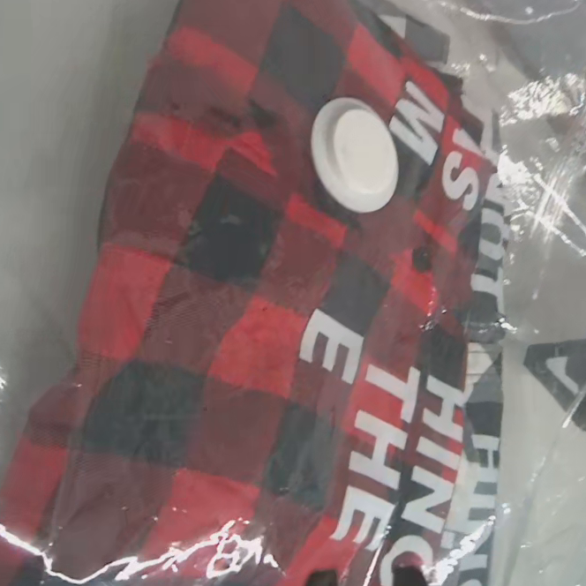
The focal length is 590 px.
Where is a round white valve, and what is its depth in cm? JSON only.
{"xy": [352, 147], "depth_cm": 25.7}
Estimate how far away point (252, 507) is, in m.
0.236
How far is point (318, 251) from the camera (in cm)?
24.9
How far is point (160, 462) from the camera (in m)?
0.222
